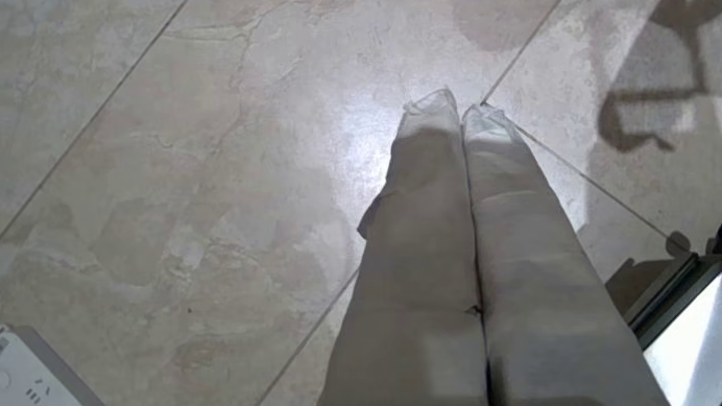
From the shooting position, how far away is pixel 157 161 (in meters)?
0.756

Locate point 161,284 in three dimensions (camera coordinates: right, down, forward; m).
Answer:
(-0.216, 0.087, 0.755)

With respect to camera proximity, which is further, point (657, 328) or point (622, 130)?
point (622, 130)

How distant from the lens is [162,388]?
29.77 inches

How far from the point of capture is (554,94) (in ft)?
2.384

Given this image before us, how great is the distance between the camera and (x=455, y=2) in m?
0.736

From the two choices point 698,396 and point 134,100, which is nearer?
point 698,396

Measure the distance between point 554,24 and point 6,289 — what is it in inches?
26.41

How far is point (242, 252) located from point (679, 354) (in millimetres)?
452

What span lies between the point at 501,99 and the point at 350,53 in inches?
6.88

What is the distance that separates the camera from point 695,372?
1.543ft

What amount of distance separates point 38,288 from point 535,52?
0.605m

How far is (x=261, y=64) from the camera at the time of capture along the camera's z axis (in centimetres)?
75.0

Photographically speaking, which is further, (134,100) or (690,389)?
(134,100)

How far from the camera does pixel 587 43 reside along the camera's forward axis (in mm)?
725

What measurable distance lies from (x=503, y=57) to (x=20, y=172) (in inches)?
21.65

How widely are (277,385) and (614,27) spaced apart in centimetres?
53.7

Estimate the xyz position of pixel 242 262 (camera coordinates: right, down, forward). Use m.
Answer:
(-0.128, 0.063, 0.749)

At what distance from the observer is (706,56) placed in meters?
0.715

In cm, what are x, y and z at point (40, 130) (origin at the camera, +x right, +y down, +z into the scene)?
(-35.6, -8.1, 76.5)

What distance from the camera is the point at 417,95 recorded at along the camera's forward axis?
738 millimetres
